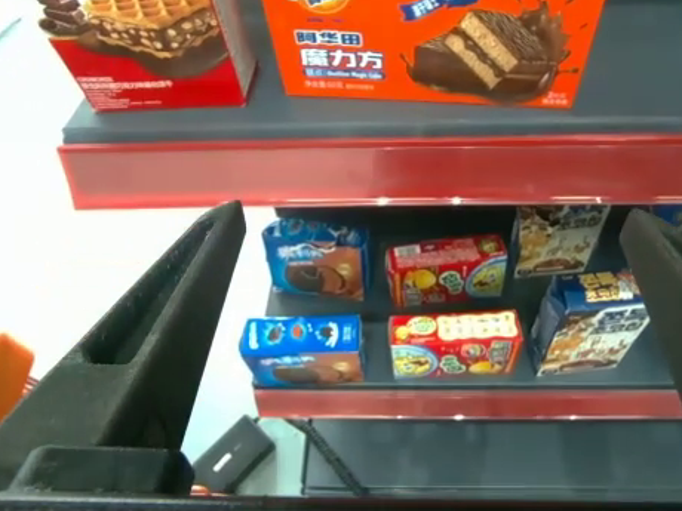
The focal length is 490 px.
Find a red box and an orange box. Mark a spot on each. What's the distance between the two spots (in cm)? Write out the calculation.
Red box: pixel (442, 268), depth ≈ 59.4 cm
Orange box: pixel (432, 39), depth ≈ 25.6 cm
Gap in the image plane ≈ 14.0 cm
Depth gap = 59.4 − 25.6 = 33.8 cm
Total distance = √(gap in the image plane² + depth gap²) = √(14.0² + 33.8²) = 36.6 cm
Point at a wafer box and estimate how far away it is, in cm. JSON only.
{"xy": [151, 49], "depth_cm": 26.4}
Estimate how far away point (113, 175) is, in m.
0.29
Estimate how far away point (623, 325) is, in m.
0.52
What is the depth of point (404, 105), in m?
0.29
